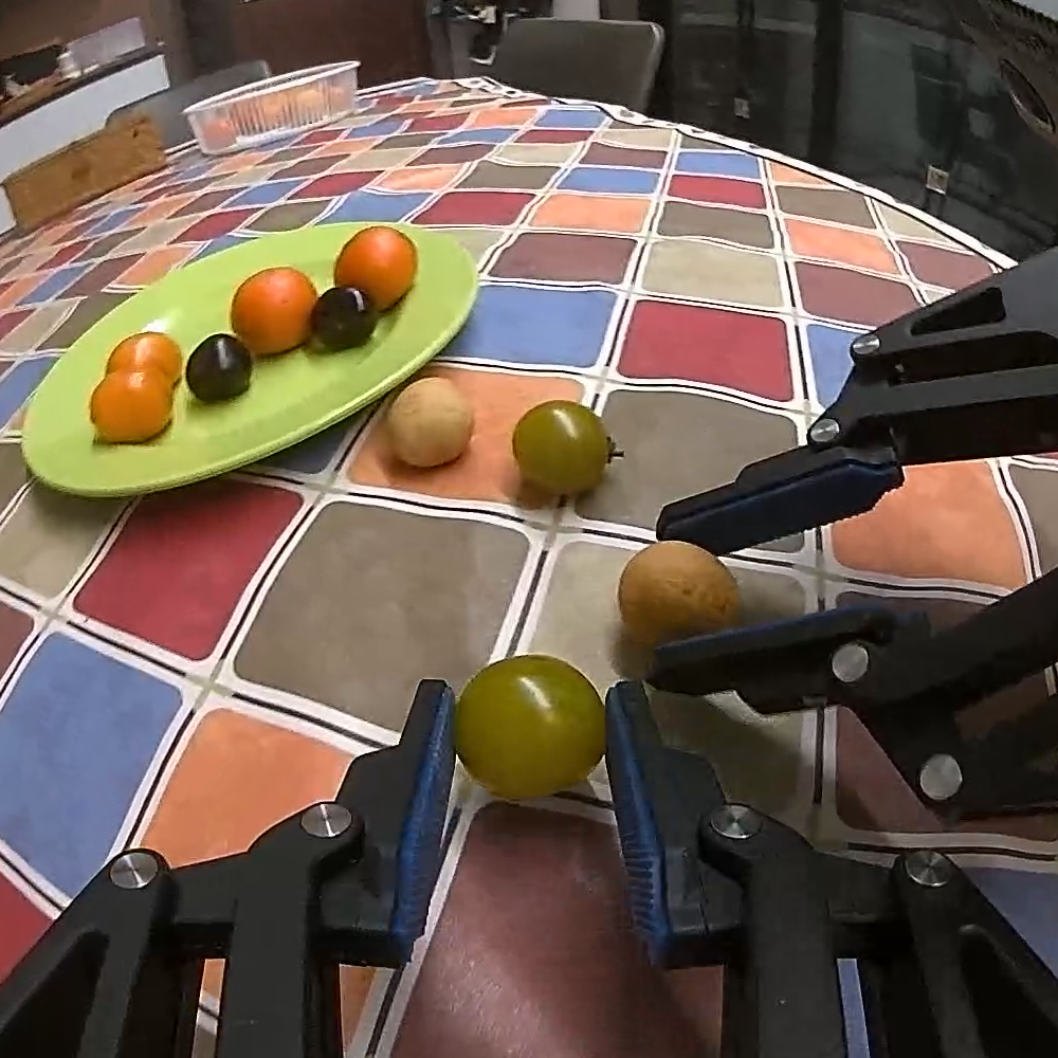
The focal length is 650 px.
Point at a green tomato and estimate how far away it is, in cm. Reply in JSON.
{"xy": [527, 721], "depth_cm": 11.0}
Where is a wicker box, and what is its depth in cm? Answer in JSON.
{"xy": [122, 152], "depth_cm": 67.2}
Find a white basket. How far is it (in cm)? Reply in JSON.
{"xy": [286, 105], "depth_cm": 65.9}
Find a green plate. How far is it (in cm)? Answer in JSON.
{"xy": [292, 415], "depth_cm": 20.7}
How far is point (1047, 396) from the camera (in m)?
0.094
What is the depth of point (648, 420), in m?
0.215
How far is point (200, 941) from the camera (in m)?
0.061
